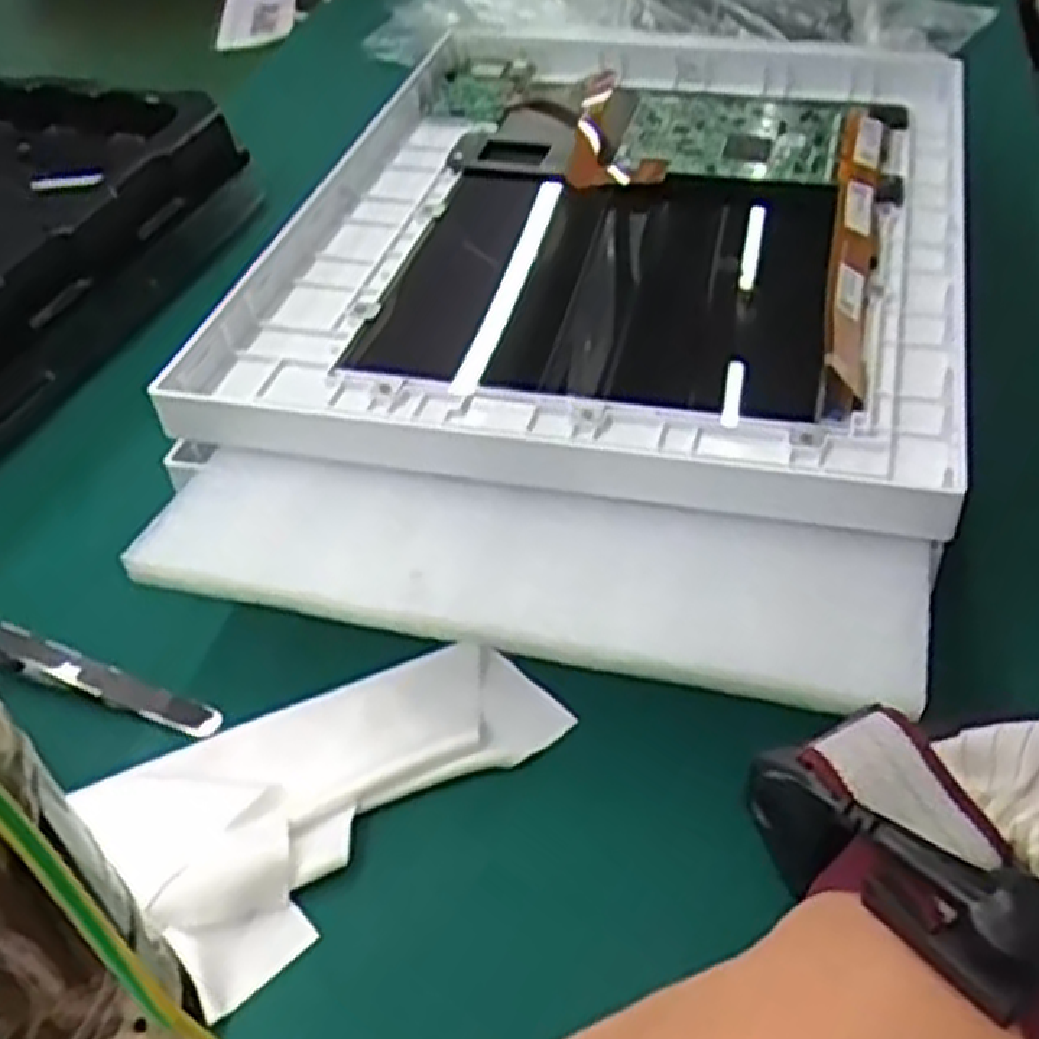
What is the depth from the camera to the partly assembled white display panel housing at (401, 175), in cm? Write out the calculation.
Edges: (148, 384), (964, 487)
Physical size across the line of sight ≈ 32.5 cm
Size in the image = √((964 - 148)² + (487 - 384)²) = 822 px
Focal length ≈ 1160 px
Distance from the camera = focal length · physical size / size in the image = 1160 · 32.5 / 822 = 45.9 cm
